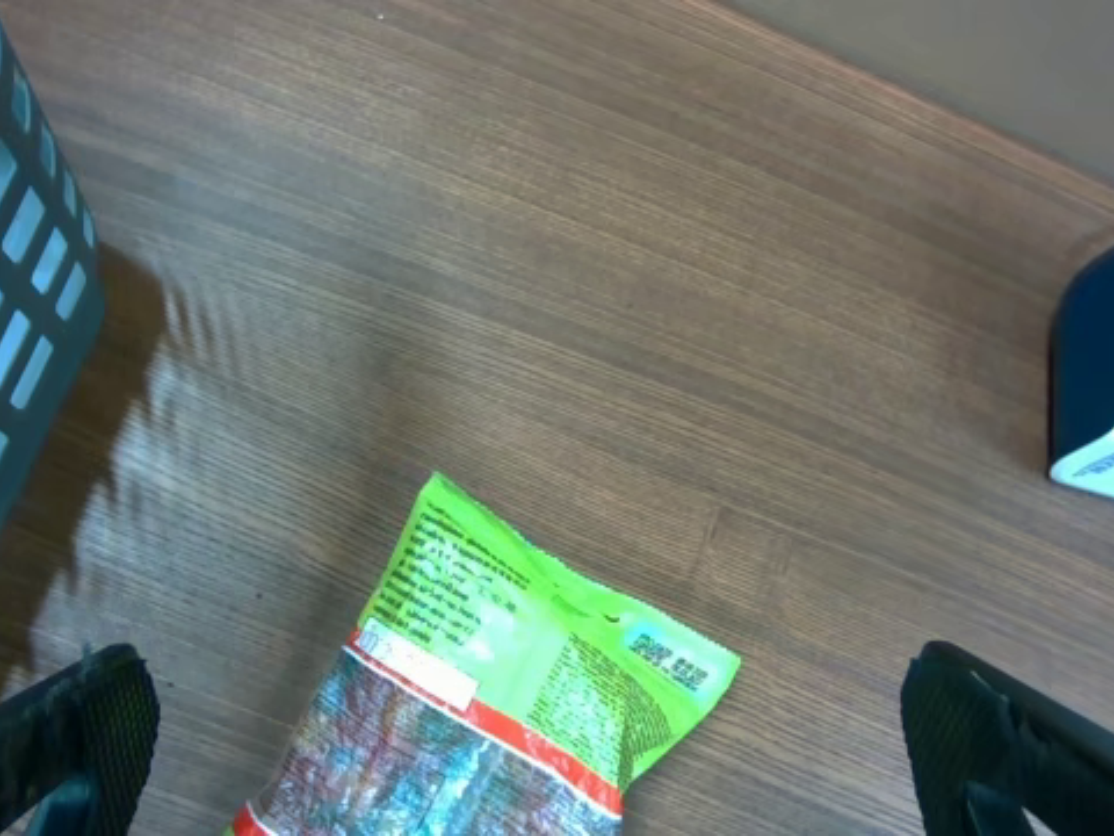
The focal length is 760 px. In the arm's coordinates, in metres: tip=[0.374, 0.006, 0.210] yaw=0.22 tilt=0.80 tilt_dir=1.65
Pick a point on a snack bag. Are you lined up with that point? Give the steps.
Snack bag: at (518, 686)
Spot straight below the gripper: (452, 682)
Error right in the image ≈ 0.023 m
Error up in the image ≈ -0.001 m
Image right, in the arm's axes = (cos(yaw), sin(yaw)) = (cos(0.22), sin(0.22)) = (0.976, 0.218)
Image up, in the arm's axes = (-sin(yaw), cos(yaw)) = (-0.218, 0.976)
Move = error right × image right + error up × image up = 0.023 × (0.976, 0.218) + (-0.001) × (-0.218, 0.976) = (0.023, 0.004) m
New position = tip + move = (0.374, 0.006) + (0.023, 0.004) = (0.397, 0.010) m
Length of the move = √(0.023² + 0.004²) = 0.023 m
Lined up (within 0.02 m)? 0.023 ≥ 0.02, so no
